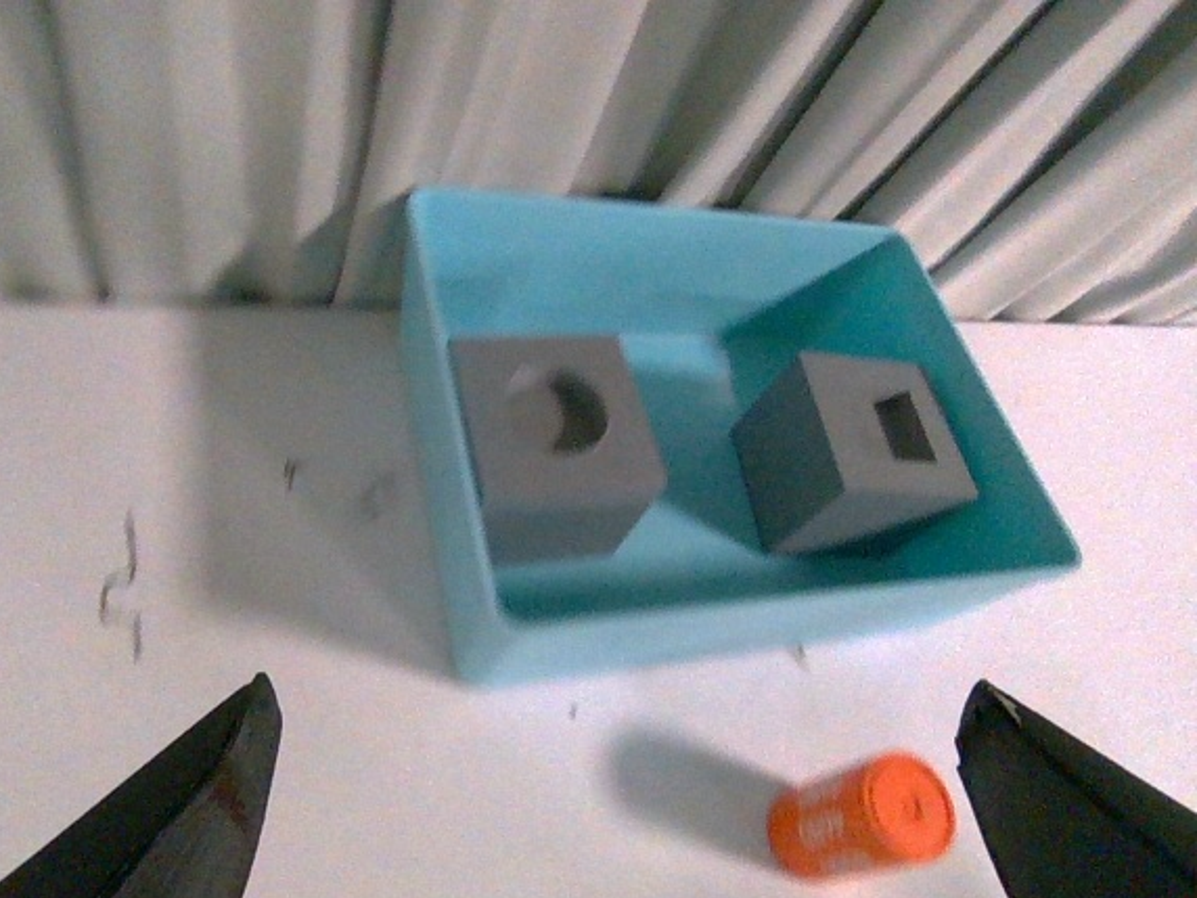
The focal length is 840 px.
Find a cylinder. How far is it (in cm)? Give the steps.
Location: (863, 813)
Endpoints: (851, 766), (869, 871)
Apparent size = √((869 - 851)² + (871 - 766)²) = 107 px
Actual size ≈ 4.4 cm
Depth = focal length · actual size / apparent size = 840 · 4.4 / 107 = 34.5 cm
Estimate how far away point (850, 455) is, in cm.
43.4
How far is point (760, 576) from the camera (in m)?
0.488
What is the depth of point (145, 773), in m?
0.081
